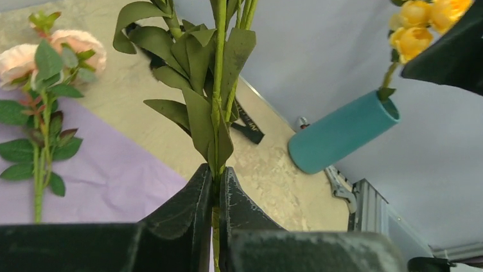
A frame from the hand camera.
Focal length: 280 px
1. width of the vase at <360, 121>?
84 millimetres
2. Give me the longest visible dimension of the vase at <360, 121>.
221 millimetres
